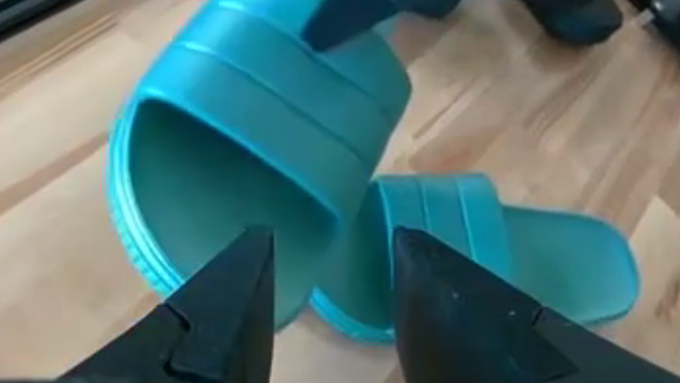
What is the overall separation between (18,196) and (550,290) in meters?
0.342

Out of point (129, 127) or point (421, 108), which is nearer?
point (129, 127)

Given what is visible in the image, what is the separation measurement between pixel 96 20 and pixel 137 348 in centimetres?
40.5

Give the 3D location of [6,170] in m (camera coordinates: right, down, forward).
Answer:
(-0.194, -0.012, 0.352)

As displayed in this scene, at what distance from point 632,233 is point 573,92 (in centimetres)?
13.6

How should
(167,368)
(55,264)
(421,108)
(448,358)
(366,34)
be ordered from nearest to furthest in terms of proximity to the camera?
(167,368)
(448,358)
(366,34)
(55,264)
(421,108)

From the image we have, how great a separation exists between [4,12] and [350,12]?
250 mm

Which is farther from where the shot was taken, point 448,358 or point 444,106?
point 444,106

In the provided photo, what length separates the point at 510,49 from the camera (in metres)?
0.581

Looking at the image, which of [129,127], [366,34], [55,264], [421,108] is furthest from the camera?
[421,108]

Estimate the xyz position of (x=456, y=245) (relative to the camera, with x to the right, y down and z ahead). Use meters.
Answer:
(0.069, 0.032, 0.392)

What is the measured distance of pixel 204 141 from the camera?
0.262 metres

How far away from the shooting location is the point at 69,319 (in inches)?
13.29

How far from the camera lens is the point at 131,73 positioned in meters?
0.412

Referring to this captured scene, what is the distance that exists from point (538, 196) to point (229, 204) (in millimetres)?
329

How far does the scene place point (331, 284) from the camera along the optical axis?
0.377m

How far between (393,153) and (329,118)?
0.220m

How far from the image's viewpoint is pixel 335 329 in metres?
0.400

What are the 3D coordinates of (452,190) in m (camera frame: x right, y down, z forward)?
(0.070, -0.001, 0.409)

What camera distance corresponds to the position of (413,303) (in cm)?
9.4

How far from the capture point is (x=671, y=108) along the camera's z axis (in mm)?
640

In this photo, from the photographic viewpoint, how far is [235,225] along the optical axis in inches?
10.05
